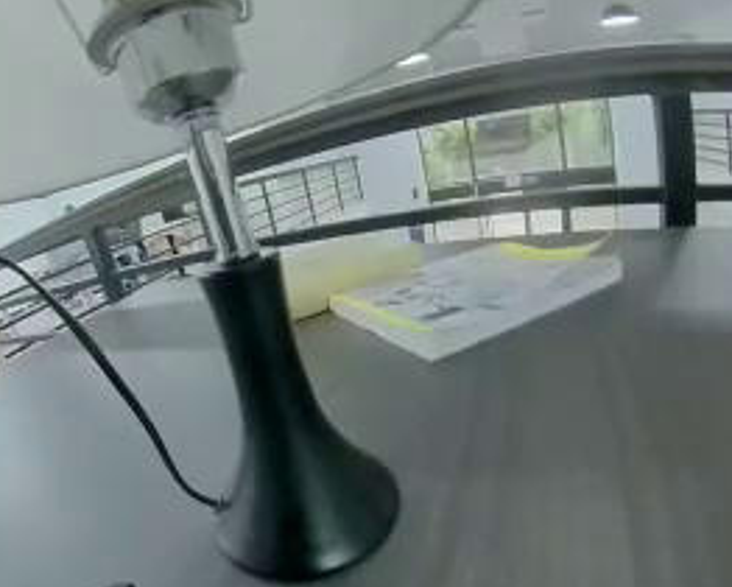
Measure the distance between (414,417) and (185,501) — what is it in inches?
6.06

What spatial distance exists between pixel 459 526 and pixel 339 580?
6.1 centimetres

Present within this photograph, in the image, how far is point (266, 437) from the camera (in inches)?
6.73

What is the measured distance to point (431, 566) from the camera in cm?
16.2

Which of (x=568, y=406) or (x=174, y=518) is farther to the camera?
(x=568, y=406)

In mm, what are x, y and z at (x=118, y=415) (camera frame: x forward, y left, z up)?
(328, 223, -108)

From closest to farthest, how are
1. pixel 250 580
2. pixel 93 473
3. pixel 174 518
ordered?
pixel 250 580
pixel 174 518
pixel 93 473

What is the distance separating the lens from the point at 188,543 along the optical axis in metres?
0.180

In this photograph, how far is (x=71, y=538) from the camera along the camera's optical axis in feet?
0.593

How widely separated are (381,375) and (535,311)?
156mm

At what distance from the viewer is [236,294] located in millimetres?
156

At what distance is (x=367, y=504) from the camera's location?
180 mm

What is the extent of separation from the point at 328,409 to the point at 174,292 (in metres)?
0.630

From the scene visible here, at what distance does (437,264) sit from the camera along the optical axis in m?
0.537

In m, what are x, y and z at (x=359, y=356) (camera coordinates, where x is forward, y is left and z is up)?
(0.368, 0.005, -0.054)

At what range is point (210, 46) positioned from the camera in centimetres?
13.4

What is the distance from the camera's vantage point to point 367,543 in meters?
0.169

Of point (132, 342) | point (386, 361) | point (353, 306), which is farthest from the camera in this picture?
point (132, 342)

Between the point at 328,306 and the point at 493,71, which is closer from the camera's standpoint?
the point at 328,306

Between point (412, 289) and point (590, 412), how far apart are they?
0.240 m

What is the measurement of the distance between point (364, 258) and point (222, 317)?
375 millimetres

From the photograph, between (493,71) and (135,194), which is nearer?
(493,71)

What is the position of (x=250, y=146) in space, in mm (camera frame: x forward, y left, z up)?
(935, 249, 341)
